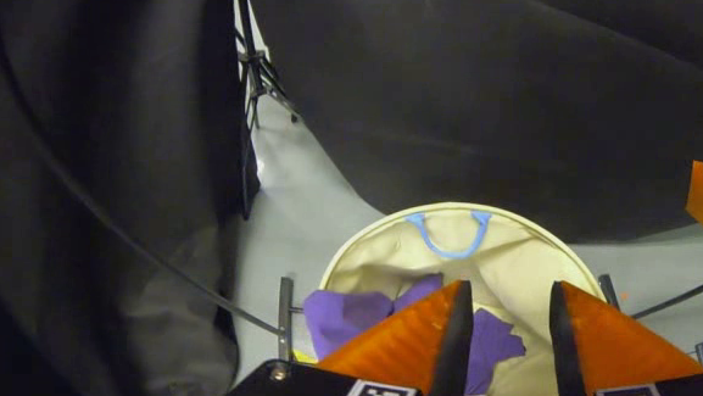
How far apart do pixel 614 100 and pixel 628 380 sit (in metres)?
0.534

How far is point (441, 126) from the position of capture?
627 millimetres

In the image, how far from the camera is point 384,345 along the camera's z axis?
0.365 feet

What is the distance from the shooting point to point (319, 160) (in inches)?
41.95

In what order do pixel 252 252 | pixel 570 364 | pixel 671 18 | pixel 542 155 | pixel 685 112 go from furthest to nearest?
pixel 252 252 → pixel 542 155 → pixel 685 112 → pixel 671 18 → pixel 570 364

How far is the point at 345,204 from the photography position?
40.26 inches

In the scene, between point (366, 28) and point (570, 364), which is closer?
point (570, 364)

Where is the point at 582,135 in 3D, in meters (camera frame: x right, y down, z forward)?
(0.363, -0.106, 0.529)

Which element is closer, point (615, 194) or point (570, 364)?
point (570, 364)

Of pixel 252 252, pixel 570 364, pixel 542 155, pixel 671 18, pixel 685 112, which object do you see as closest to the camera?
pixel 570 364

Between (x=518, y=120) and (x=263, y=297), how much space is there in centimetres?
76.5

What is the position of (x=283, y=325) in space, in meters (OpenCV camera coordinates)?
(-0.187, 0.339, 0.882)

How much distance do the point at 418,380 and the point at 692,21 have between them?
539 millimetres

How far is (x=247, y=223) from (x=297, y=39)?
1.961 ft

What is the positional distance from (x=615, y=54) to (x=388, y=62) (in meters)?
0.335

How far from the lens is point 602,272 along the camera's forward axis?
82.1cm

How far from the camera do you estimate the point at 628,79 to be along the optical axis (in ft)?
1.342

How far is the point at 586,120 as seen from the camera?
499mm

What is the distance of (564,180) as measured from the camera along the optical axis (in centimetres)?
63.6

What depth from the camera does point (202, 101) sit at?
670 mm

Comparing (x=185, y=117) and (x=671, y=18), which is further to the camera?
(x=185, y=117)

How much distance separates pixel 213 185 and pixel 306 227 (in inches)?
11.36

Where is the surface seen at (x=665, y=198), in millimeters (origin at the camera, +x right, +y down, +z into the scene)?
(602, 29, 584)
